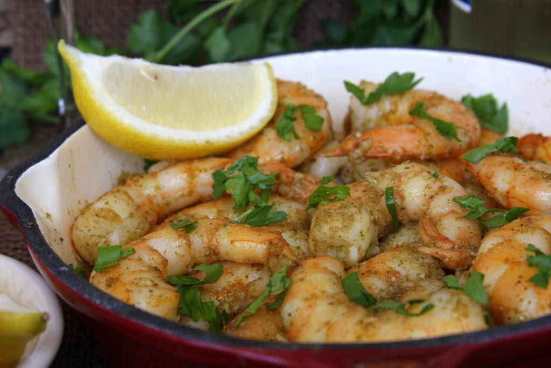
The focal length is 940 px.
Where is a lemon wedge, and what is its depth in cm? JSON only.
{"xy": [170, 102], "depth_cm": 32.6}
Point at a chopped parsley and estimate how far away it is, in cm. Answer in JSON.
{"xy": [372, 301], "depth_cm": 25.3}
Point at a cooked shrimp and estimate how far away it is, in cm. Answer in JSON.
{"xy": [163, 199], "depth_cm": 31.1}
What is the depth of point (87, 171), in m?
0.320
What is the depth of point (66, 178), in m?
0.305
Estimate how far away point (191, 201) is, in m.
0.315
